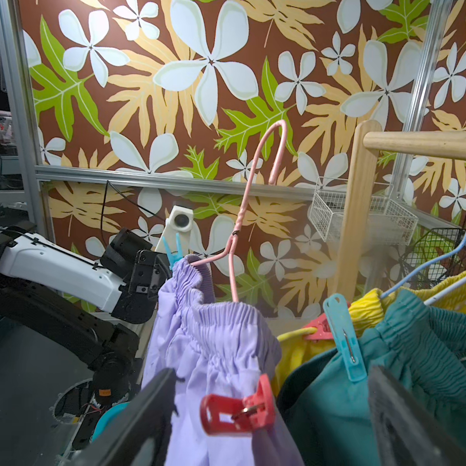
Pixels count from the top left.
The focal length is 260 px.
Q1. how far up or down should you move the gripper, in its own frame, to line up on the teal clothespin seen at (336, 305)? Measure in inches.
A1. 1.7 in down

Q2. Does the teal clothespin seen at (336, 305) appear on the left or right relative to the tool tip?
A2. right

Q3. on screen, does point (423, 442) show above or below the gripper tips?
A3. below

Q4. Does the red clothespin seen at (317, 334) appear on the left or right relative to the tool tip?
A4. right

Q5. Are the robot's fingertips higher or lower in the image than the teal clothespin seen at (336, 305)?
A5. lower

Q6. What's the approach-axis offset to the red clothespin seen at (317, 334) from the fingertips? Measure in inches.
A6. 4.2 in

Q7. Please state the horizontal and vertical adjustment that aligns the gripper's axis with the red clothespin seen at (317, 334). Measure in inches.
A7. 1.6 in right; 3.5 in down

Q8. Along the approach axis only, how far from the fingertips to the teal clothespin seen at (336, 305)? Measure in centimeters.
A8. 8.9 cm

